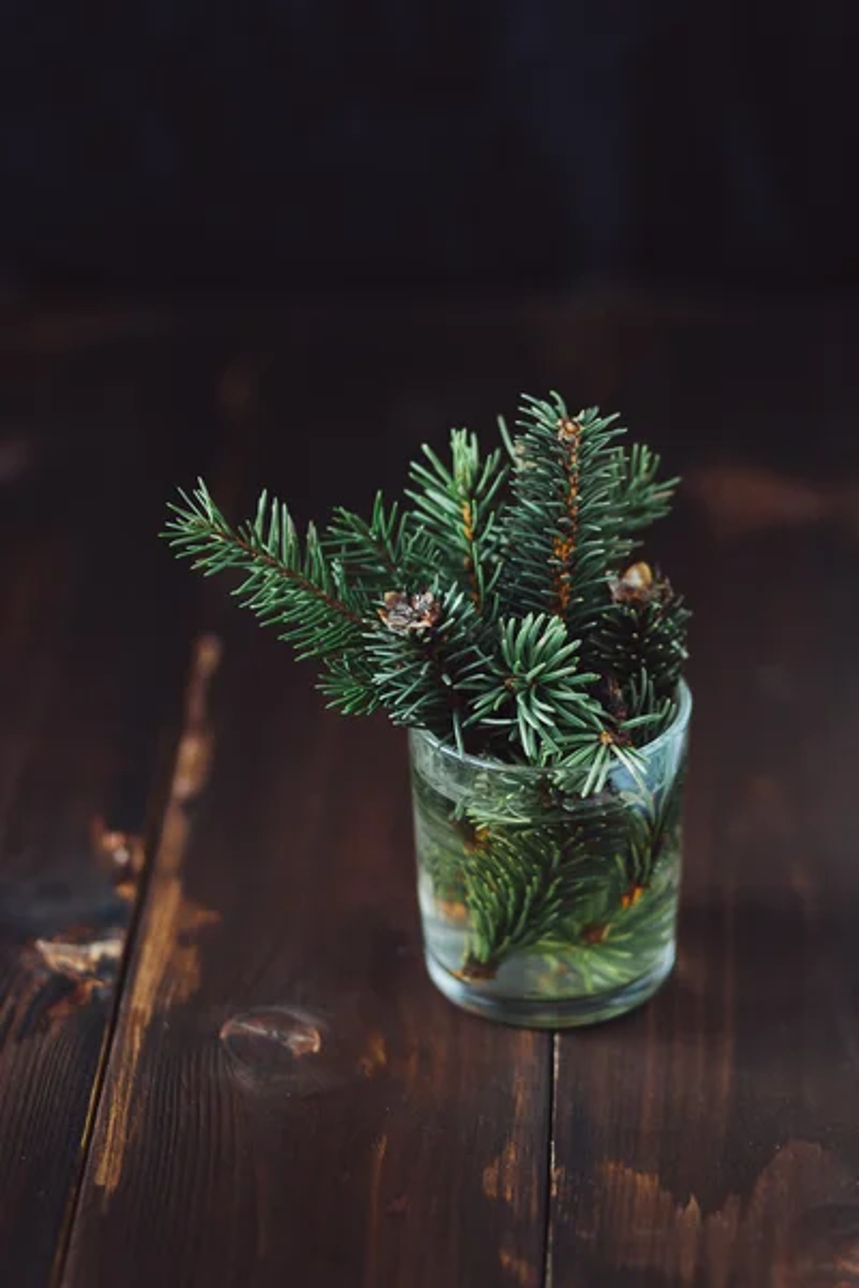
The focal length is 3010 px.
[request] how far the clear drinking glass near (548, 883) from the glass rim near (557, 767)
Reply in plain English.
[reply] I'd say 4.5 cm.
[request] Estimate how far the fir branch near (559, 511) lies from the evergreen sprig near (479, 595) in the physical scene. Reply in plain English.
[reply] Around 3.6 cm, point to point.
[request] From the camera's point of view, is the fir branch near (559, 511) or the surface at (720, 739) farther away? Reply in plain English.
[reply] The more distant is the surface at (720, 739).
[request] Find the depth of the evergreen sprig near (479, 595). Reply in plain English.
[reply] 86.2 cm.
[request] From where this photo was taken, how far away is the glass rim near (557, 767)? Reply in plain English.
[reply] 83.5 cm or so.
